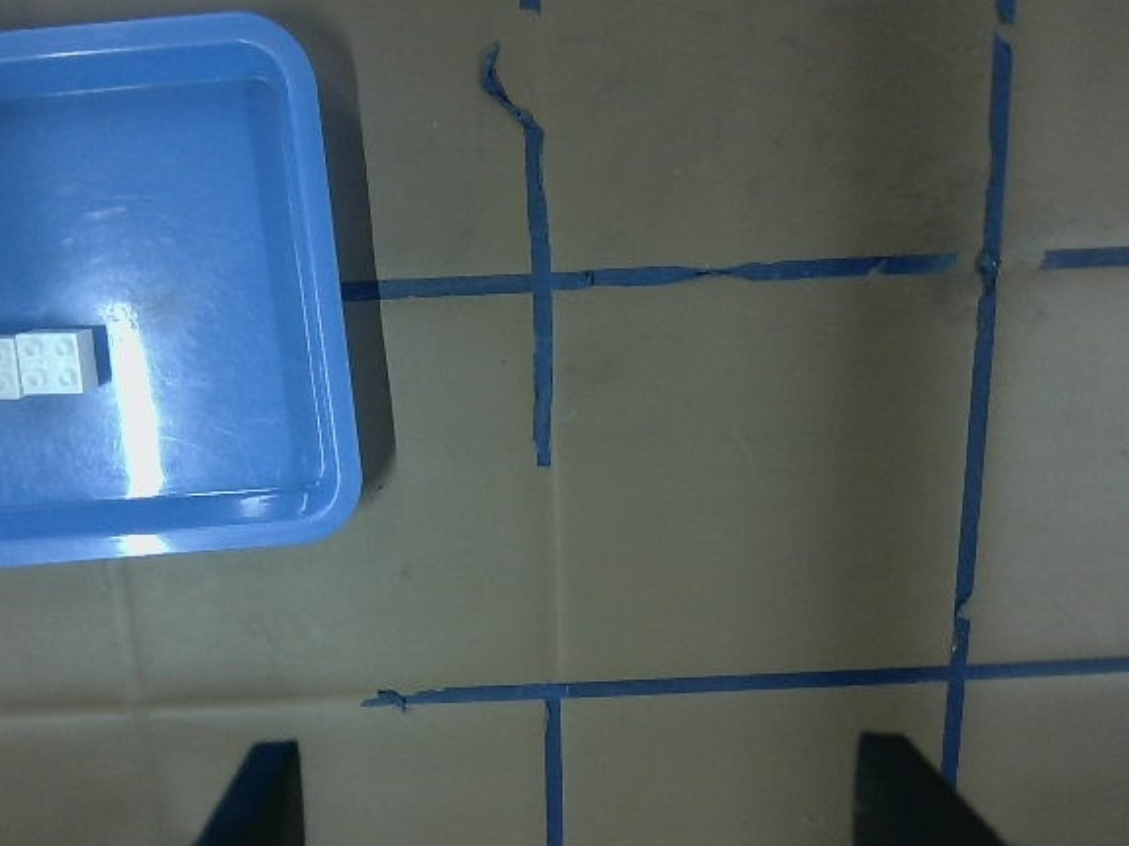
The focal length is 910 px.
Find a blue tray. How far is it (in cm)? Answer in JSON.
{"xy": [112, 179], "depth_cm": 46.7}
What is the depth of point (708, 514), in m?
0.508
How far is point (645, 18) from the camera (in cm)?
45.0
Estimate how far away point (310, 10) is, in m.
0.449
